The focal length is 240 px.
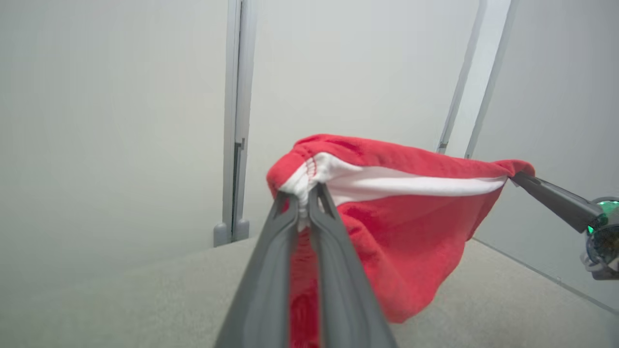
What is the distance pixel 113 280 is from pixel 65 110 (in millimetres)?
352

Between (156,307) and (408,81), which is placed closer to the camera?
(156,307)

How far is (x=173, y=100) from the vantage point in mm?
540

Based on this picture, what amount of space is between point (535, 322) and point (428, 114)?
2.879ft

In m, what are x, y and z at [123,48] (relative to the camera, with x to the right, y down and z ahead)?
(-0.376, -0.242, 0.463)

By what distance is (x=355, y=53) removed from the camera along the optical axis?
766 mm

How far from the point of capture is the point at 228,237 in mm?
720

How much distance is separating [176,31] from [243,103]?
211mm

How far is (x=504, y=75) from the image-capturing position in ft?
3.294

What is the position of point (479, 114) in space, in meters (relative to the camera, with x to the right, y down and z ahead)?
(0.803, -0.249, 1.094)

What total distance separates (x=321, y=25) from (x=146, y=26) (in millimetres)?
439

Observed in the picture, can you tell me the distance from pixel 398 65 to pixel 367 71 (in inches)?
6.24

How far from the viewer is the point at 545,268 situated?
93.5cm

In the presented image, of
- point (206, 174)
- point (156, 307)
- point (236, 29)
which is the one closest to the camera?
point (156, 307)

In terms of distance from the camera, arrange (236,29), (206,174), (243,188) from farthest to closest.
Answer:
(243,188) > (206,174) > (236,29)

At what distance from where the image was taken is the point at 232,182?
2.251 feet

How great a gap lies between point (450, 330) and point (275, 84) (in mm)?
645

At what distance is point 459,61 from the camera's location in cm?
107.2

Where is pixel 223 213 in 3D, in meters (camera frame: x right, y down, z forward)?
(-0.252, 0.135, 0.695)

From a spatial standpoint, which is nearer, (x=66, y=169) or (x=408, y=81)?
(x=66, y=169)

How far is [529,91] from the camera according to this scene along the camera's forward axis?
0.946 meters

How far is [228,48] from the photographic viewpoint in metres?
0.570

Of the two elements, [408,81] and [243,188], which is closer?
[243,188]
